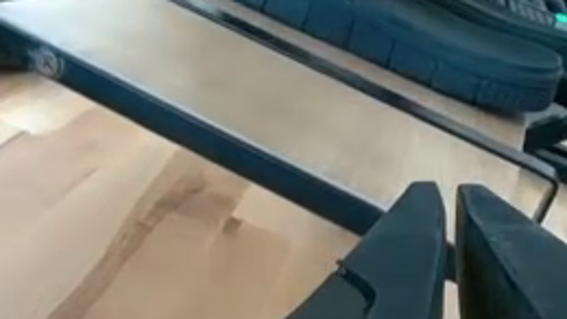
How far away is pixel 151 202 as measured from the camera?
45.1cm

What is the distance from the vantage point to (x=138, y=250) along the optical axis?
40.7 cm

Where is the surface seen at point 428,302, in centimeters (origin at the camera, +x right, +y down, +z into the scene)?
(1.4, 1.3, 6.6)

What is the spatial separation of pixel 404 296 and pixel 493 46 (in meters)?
0.314

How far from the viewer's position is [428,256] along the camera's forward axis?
0.252 feet

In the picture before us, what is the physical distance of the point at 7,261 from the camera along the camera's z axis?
1.212 ft

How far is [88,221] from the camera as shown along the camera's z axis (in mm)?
415

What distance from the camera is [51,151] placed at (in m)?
0.469

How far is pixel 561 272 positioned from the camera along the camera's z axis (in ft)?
0.234

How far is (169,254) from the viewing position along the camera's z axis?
1.346 ft

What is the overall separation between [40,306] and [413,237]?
11.81 inches

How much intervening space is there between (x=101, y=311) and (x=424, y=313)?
12.40 inches

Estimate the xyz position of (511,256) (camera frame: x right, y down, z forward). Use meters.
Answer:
(0.025, 0.011, 0.076)

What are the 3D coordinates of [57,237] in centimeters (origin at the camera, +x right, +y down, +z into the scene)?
(-11.6, 3.9, 39.7)

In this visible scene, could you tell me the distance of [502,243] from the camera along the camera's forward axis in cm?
8.0
